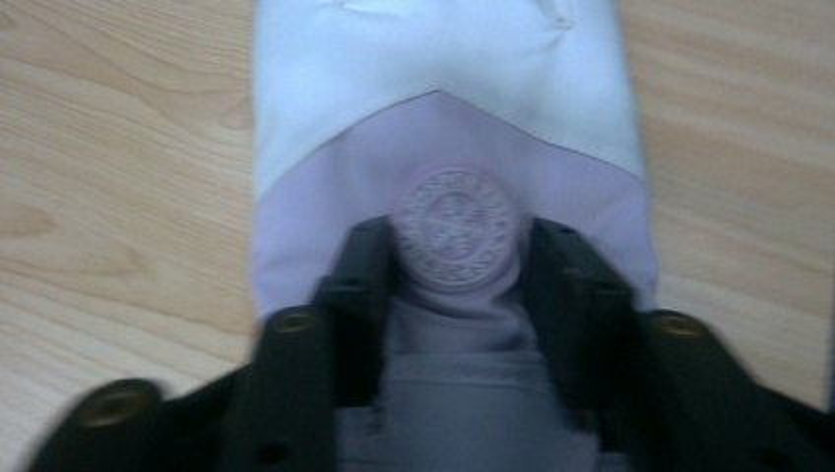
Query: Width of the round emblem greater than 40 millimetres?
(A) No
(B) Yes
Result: A
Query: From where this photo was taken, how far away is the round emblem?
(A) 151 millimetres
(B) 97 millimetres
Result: B
